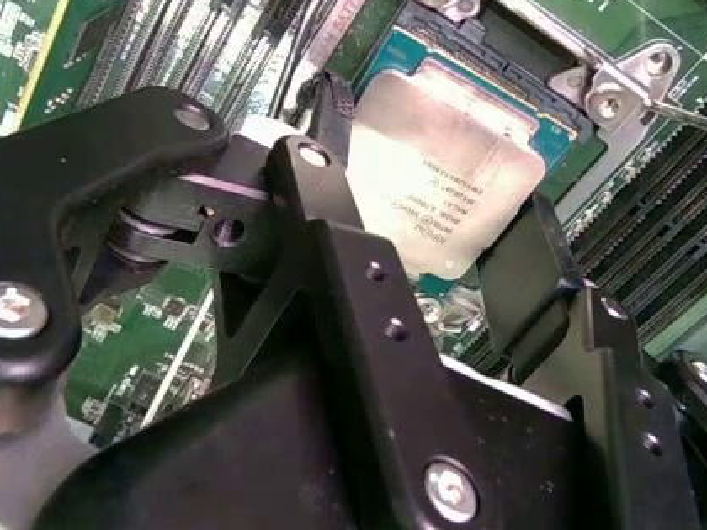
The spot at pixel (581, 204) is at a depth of 6 in.
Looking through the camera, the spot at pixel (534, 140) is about 6 in away.
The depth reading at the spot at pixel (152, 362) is 8 in.
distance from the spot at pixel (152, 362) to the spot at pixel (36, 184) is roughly 5 in
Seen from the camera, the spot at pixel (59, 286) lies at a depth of 3 in.
